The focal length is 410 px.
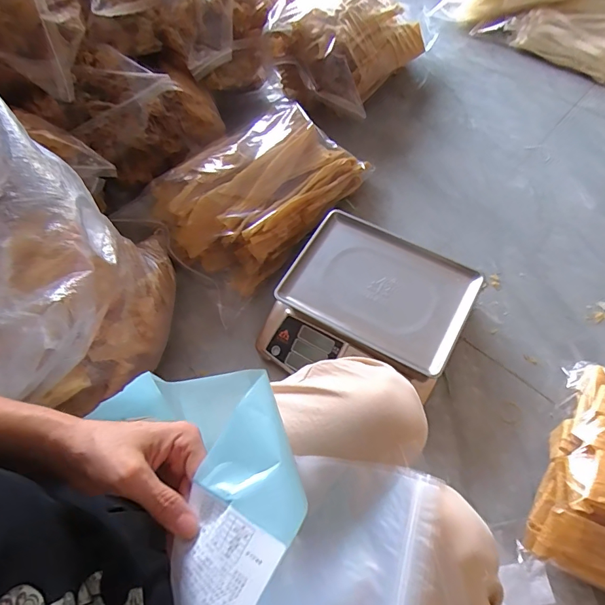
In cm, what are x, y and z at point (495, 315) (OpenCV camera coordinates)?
(39.5, 2.6, 84.5)

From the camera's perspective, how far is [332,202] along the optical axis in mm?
921

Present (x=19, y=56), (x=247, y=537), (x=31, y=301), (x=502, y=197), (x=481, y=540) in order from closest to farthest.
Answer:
(x=247, y=537) < (x=481, y=540) < (x=31, y=301) < (x=19, y=56) < (x=502, y=197)

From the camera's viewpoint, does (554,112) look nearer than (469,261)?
No

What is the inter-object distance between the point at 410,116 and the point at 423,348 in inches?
32.03

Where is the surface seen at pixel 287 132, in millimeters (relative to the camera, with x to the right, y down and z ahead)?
(-33, -368, 896)

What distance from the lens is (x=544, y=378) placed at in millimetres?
784

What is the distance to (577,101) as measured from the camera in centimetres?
108.0

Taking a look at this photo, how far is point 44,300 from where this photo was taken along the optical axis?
0.451 metres

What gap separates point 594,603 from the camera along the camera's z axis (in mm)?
617

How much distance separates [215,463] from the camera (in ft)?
0.942

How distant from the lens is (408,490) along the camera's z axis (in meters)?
0.349

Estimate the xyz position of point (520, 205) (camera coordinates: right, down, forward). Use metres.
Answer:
(0.500, -0.221, 0.946)

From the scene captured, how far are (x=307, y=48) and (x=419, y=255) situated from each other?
55.2 cm

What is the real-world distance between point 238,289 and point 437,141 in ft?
2.009

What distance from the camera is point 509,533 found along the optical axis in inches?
26.51

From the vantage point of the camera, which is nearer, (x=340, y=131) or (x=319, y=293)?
(x=319, y=293)

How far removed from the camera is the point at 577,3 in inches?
42.01

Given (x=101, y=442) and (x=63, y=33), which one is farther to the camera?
(x=63, y=33)

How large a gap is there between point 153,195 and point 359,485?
76.2cm

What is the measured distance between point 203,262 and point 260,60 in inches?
20.72

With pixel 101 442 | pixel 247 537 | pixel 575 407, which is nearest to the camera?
pixel 247 537

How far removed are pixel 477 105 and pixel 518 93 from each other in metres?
0.137
